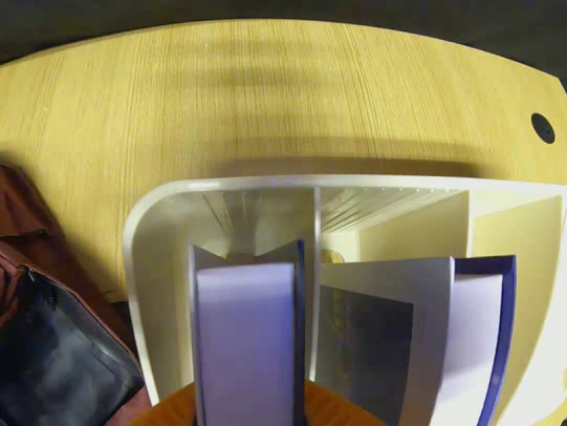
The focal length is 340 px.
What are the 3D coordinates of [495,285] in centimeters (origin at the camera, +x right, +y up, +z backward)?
(7.6, -2.6, -10.0)

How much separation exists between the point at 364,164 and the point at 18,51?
49.9 centimetres

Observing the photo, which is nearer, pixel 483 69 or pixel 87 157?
pixel 87 157

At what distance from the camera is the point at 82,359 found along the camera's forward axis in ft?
0.79

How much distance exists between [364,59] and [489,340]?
39.3 centimetres

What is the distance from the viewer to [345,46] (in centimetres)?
38.1

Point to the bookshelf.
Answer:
(361,205)

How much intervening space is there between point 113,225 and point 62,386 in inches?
7.87

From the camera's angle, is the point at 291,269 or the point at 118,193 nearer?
the point at 291,269

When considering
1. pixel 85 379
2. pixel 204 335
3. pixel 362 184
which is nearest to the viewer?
pixel 204 335

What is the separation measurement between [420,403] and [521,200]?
168 millimetres

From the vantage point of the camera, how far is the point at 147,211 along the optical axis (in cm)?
14.0

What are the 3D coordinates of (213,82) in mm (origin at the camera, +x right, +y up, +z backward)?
(-74, 170, -353)

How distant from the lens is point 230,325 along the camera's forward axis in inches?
3.92

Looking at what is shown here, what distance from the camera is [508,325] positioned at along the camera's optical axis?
96 mm

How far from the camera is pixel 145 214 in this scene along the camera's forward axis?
141 millimetres

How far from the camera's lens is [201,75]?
0.35 meters

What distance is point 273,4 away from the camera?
33.0 centimetres
